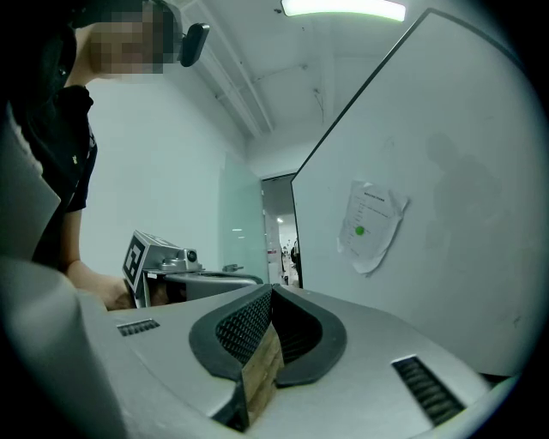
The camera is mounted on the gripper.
Prompt: the depth at pixel (320, 135), in feet? Just the number.
Response: 6.9

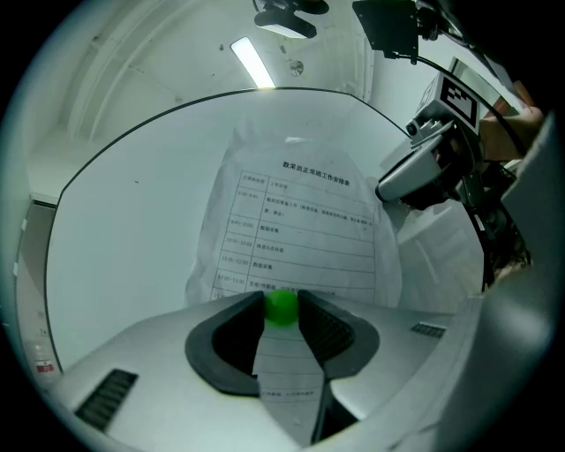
Prompt: the depth at the green ball at (281, 305), in feet? Just the number.
Response: 0.4

